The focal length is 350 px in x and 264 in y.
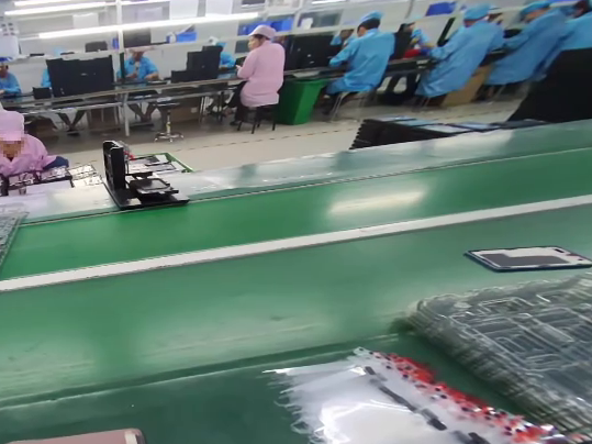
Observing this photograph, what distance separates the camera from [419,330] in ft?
2.077

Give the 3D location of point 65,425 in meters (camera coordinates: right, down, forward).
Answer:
(-0.228, 0.309, 0.297)

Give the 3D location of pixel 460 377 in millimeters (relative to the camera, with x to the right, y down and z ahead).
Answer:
(201, 278, 594)

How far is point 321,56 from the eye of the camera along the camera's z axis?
15.937 ft

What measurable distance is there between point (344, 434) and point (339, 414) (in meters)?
0.026

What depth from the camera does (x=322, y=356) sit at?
53.0 centimetres

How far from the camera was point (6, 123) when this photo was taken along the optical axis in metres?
1.301

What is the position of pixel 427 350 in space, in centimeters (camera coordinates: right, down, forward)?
(16.9, 24.1, 61.0)

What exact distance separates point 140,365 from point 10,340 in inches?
8.72

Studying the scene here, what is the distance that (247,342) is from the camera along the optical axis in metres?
0.520

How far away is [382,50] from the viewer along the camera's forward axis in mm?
4727

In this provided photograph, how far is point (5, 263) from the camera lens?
1.889 feet

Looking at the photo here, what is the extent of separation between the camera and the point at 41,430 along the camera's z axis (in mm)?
279

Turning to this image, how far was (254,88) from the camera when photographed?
423.6 cm
